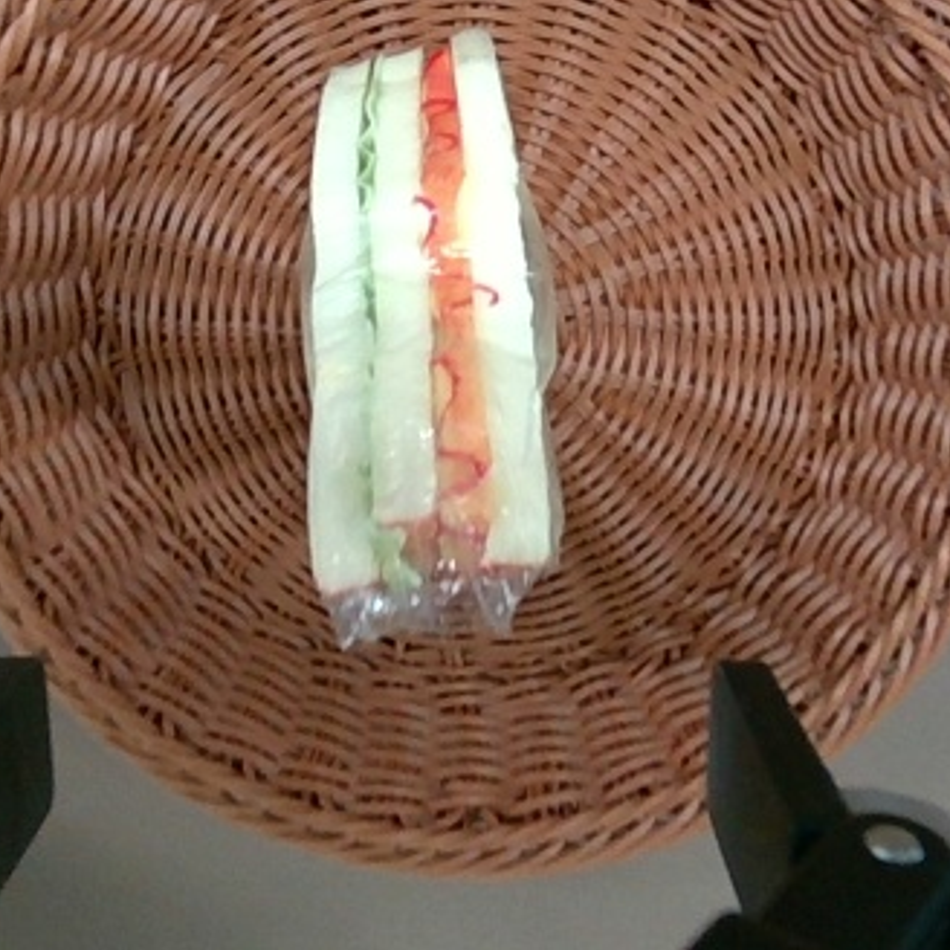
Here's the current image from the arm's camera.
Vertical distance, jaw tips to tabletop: 182 mm
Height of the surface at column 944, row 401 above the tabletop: 43 mm
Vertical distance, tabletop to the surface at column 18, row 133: 45 mm
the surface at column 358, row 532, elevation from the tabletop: 125 mm
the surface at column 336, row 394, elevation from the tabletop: 109 mm
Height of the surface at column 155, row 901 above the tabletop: 0 mm
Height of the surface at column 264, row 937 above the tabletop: 0 mm
